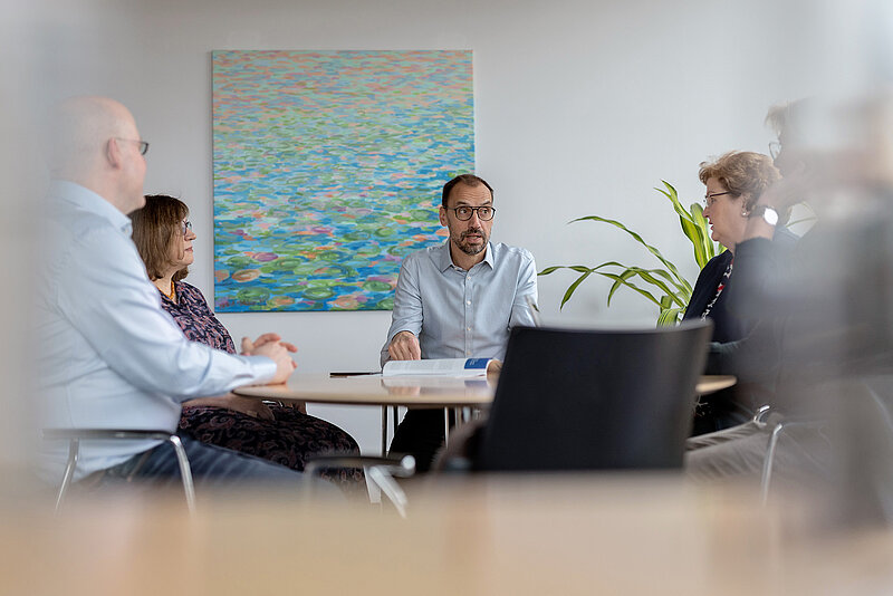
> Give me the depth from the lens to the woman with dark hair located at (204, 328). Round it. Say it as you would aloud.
Three hundred ninety-eight centimetres.
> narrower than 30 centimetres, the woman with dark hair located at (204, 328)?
No.
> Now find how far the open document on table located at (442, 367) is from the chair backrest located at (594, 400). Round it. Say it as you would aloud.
One hundred seven centimetres.
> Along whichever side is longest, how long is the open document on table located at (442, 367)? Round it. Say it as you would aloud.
Thirty-four centimetres.
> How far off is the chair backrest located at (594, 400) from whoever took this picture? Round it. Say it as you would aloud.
Two hundred forty-seven centimetres.
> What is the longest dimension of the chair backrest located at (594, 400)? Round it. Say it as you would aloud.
Forty-five centimetres.
